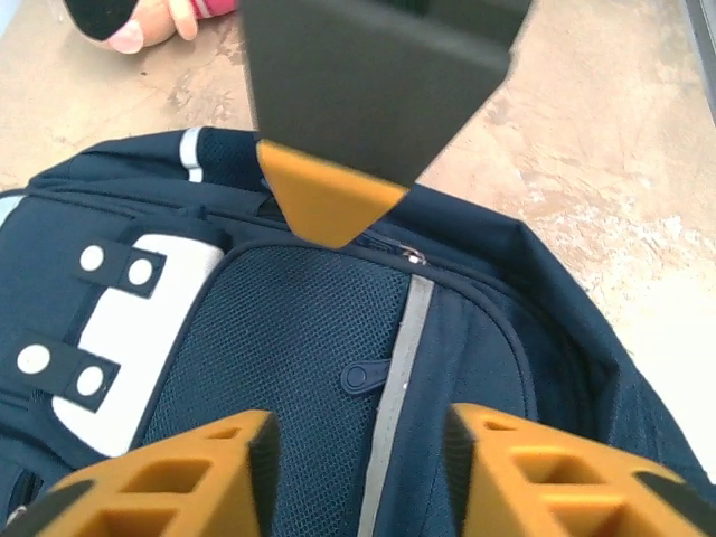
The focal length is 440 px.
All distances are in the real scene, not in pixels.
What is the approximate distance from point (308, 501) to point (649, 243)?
219 mm

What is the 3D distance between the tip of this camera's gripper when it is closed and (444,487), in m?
0.078

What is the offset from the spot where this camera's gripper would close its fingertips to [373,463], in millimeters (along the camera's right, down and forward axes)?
(6, 39, 66)

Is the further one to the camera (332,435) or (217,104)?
(217,104)

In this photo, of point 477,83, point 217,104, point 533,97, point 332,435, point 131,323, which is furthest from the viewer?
point 217,104

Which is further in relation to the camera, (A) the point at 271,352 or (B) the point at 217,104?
(B) the point at 217,104

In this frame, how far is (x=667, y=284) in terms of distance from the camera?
0.226 metres

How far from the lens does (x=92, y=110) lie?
0.425 metres

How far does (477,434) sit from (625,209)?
0.747 ft

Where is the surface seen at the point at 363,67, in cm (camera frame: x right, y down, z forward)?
(0.2, -4.0, 8.7)

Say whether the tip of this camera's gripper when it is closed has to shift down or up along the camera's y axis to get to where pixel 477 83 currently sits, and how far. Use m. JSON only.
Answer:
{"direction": "up", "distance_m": 0.071}

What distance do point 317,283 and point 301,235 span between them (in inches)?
2.87

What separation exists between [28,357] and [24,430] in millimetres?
36

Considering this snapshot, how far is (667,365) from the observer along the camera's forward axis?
211 mm

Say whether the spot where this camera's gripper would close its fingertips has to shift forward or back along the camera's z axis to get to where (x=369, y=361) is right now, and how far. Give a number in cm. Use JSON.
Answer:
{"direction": "forward", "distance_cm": 8.2}

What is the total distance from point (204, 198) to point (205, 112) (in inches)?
6.03

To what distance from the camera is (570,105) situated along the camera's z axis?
286mm

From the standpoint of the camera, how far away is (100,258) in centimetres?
24.2

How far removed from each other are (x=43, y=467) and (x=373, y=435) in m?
0.164

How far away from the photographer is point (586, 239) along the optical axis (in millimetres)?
247

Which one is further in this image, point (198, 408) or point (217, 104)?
point (217, 104)

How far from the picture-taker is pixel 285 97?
92mm

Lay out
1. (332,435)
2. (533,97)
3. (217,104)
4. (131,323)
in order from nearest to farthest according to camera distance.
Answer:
(332,435), (131,323), (533,97), (217,104)

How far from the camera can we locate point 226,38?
1.362 ft

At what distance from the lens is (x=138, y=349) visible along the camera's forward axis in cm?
21.6

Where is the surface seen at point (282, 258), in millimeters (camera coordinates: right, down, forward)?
(-34, -3, 208)

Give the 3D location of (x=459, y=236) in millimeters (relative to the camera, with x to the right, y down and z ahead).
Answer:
(50, -14, 207)
